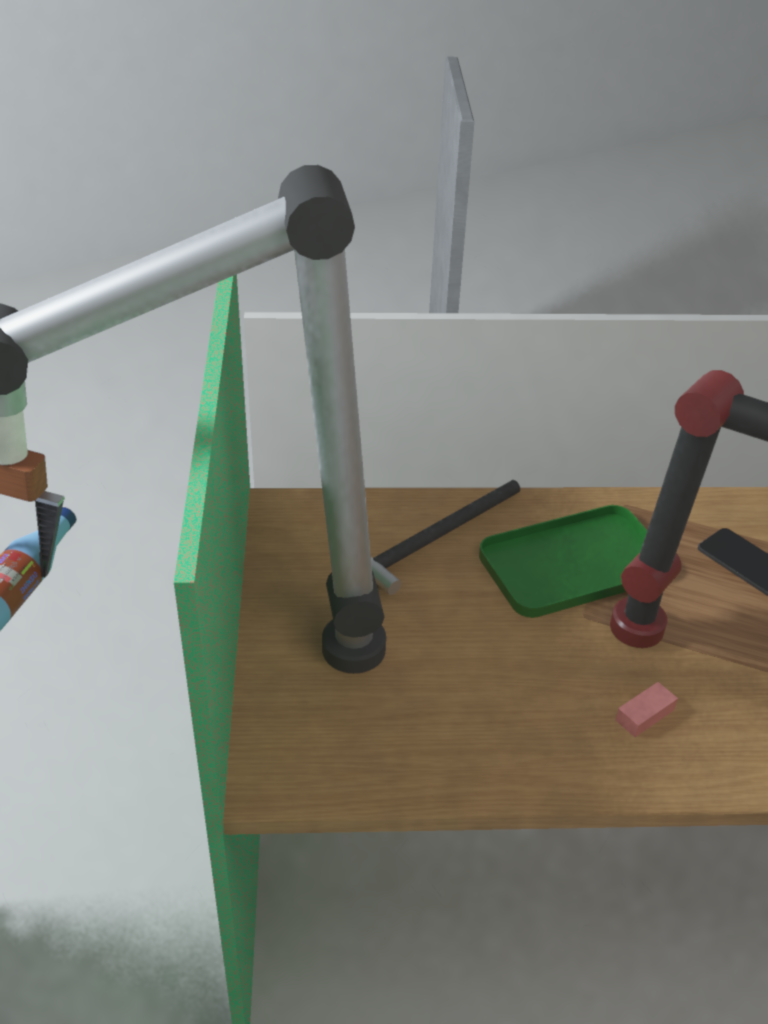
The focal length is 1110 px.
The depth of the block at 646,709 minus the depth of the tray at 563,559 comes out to -0.25 m.
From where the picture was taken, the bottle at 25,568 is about 1.35 m away.
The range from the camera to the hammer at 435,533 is 1.76 m.
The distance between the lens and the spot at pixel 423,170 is 4.19 m.
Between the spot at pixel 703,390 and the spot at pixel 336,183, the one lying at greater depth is the spot at pixel 703,390.
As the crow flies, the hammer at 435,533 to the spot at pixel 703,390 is 0.56 m.
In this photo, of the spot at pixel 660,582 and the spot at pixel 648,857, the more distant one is the spot at pixel 648,857.
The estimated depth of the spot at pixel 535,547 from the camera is 1.77 m.
